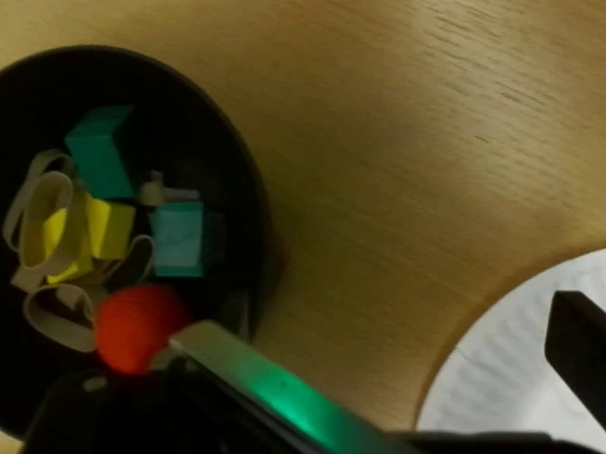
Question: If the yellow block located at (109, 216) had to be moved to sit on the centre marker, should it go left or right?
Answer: Right.

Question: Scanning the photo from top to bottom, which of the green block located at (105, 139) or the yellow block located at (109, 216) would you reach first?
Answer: The green block.

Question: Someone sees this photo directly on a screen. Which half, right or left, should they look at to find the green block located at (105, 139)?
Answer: Left.

